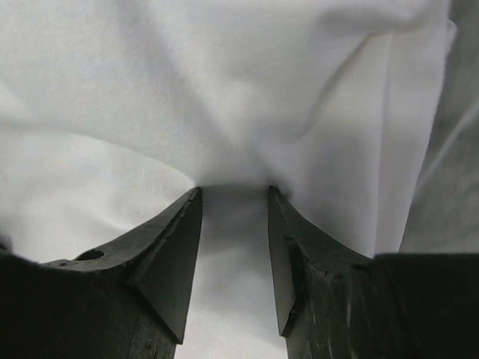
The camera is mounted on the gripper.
Measured along the approach axis, the fingertips are short of the white cloth located at 135,81 by 31 mm.
The lateral correction needed for the white cloth located at 135,81 is to the left.
